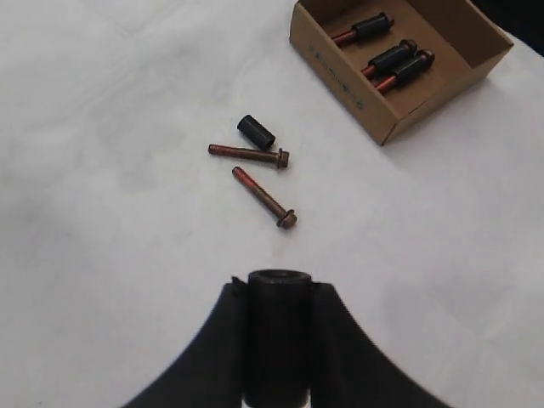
[request] What is the true 3D distance from the sleeve near (280, 341) to the surface at (20, 116) (millimeters)? A rough figure will do.
[reply] About 371 millimetres
[request] I want to know how far the sleeve near (280, 341) is from the camera. In millimeters, please. A rough figure will do.
[reply] About 101 millimetres
[request] How much extra depth does the surface at (258, 28) have over the surface at (360, 273) (millimeters)? A rough figure will do.
[reply] About 77 millimetres
[request] Which object, the surface at (529, 150) or the surface at (4, 314), has more distance to the camera?
[reply] The surface at (529, 150)
[request] Depth reading at the surface at (55, 216) (millimeters)? A rough figure will do.
[reply] About 348 millimetres
[request] Camera-to-surface at (20, 116) range (millimeters)? A rough figure will do.
[reply] About 375 millimetres
[request] Estimate the camera's range to the surface at (170, 196). In millimeters, please. A rough figure will do.
[reply] About 362 millimetres
